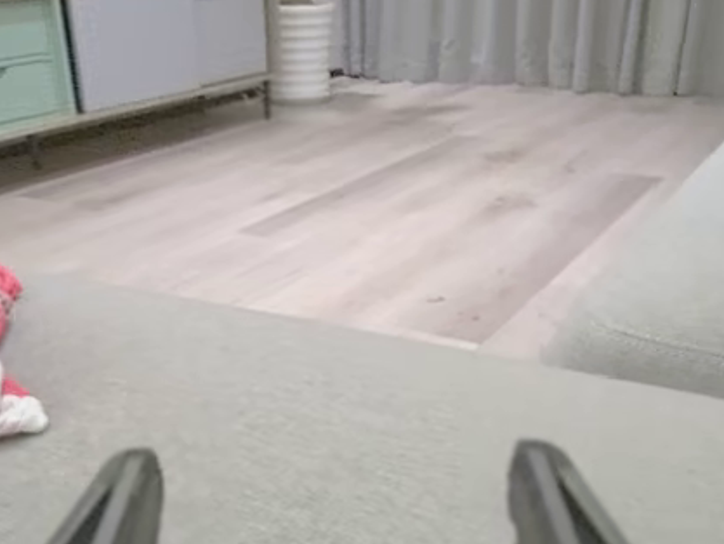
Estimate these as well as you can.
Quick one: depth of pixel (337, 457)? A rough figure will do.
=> 1 foot
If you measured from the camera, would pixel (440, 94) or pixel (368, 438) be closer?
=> pixel (368, 438)
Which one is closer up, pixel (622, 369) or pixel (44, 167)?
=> pixel (622, 369)
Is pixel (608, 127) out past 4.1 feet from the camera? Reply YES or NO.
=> YES
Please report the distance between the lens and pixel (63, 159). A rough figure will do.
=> 9 feet
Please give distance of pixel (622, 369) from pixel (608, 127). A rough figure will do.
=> 9 feet
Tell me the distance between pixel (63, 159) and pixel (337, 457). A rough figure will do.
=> 9 feet
